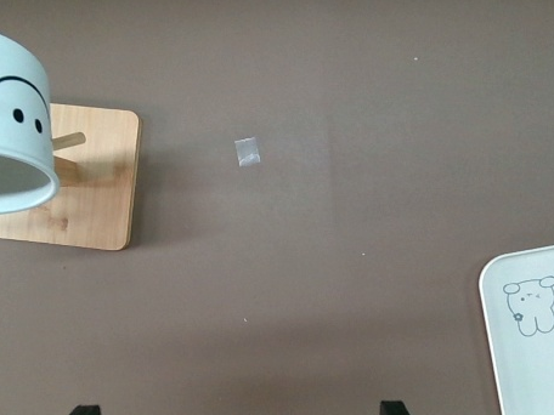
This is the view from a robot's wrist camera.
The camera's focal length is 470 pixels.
1. From this vantage point, how far off is the point at (35, 70)? A rough figure will do.
The point at (35, 70) sits about 30 centimetres away.
2. Camera-to-point at (137, 394) range? A rough figure will do.
Close to 53 centimetres.
3. What is the depth value of the point at (73, 279)? A rough figure will do.
Roughly 54 centimetres.
4. How far is the point at (35, 70) to the point at (82, 382)? A rough figure will do.
38 centimetres or so.
